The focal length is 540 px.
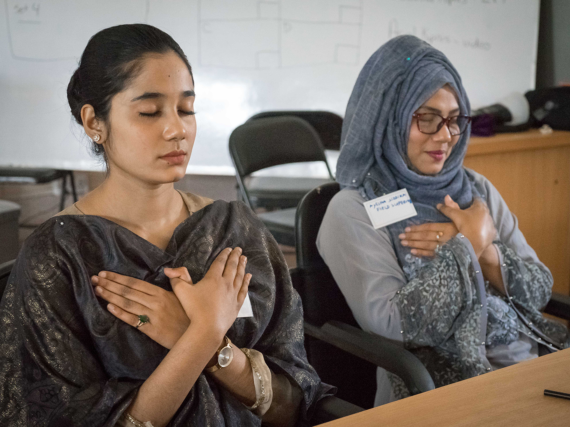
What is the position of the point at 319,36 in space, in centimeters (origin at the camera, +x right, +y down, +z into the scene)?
(20, -104, 315)

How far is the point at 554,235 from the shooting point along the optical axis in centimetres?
271

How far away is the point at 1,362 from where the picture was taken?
85 cm

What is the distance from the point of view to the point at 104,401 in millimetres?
853

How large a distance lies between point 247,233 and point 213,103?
7.07 ft

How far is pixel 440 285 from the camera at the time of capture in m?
1.34

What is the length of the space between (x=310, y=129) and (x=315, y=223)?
102 centimetres

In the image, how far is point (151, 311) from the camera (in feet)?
3.01

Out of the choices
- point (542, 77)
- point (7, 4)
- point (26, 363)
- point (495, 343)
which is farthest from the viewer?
point (542, 77)

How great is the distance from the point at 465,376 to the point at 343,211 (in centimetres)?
51

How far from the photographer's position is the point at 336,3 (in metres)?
3.13

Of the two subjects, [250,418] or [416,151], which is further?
[416,151]

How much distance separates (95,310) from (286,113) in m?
2.24

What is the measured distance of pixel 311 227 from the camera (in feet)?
4.86

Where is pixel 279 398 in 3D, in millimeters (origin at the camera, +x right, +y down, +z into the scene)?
(-11, 363, 1058)

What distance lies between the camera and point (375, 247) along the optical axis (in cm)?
140

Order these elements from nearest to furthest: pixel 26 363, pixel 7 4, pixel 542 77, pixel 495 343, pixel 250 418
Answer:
pixel 26 363, pixel 250 418, pixel 495 343, pixel 7 4, pixel 542 77

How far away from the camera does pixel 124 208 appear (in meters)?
1.02

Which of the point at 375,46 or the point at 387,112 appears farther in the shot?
the point at 375,46

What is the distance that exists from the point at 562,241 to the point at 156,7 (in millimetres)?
2481

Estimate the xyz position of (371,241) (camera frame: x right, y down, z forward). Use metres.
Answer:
(0.23, 0.07, 1.40)

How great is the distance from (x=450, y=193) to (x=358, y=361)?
0.55m

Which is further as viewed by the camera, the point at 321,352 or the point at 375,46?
the point at 375,46
